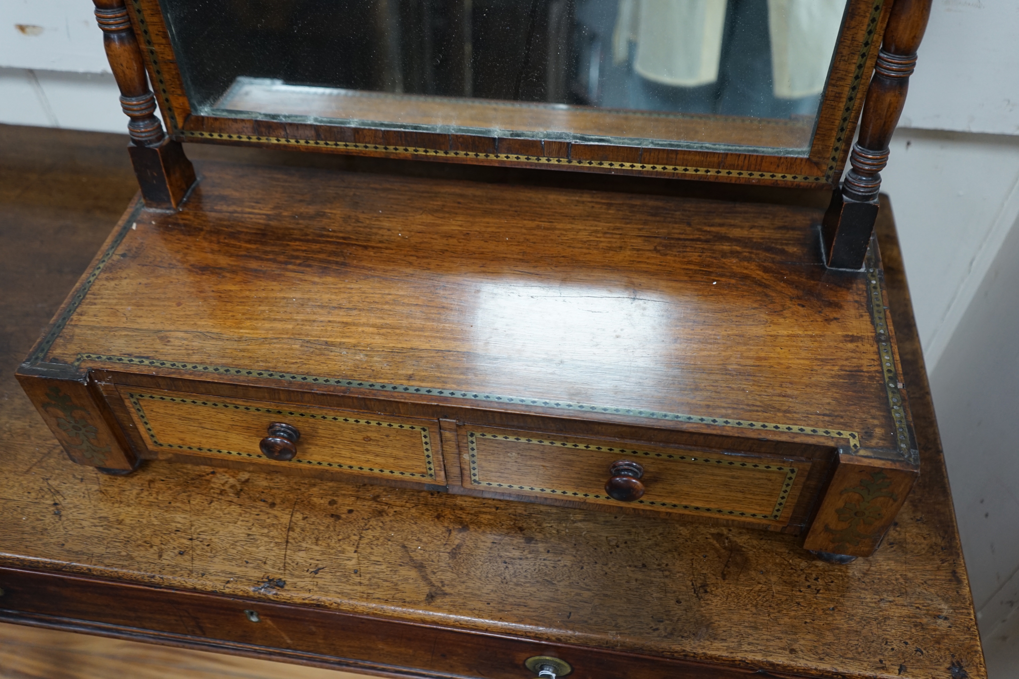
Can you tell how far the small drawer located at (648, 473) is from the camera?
29.9 inches.

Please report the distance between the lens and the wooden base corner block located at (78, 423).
31.0 inches.

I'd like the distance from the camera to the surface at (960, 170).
38.2 inches.

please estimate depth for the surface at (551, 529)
31.4 inches.

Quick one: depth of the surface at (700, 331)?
30.4 inches.

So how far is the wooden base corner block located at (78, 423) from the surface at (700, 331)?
15.5 inches.

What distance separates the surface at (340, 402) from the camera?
29.5 inches.

